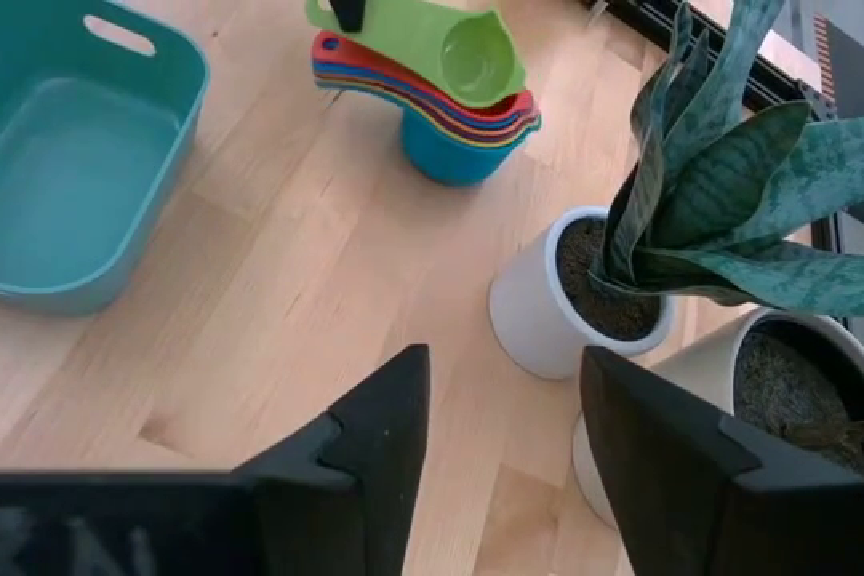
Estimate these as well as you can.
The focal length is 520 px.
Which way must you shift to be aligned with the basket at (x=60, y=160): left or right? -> Left.
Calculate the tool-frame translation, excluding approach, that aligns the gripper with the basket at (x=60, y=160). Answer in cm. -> 22.5 centimeters to the left, 2.4 centimeters up.
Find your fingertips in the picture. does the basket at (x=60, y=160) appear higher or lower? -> Higher.
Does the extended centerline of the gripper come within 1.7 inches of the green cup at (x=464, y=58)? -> No.
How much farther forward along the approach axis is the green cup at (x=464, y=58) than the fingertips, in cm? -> 25.2 centimeters.
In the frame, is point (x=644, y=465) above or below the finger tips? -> Below.
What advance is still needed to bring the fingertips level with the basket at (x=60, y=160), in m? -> 0.185 meters.
